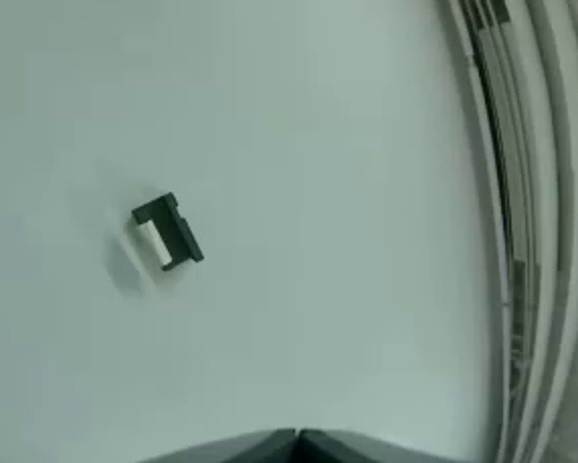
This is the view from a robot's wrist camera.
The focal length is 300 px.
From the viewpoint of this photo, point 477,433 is 24 in away.
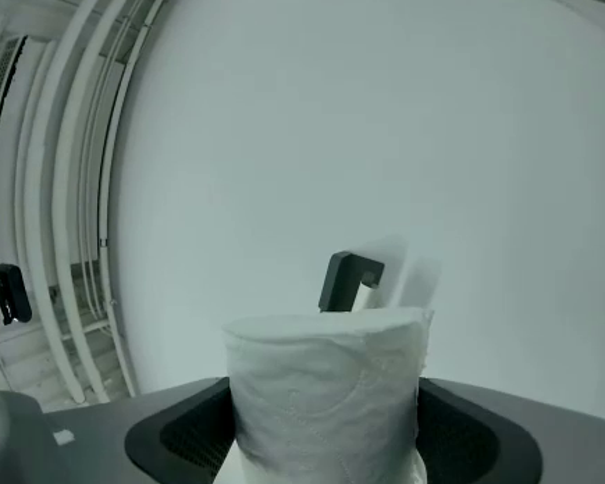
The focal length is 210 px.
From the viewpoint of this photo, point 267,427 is 3 in away.
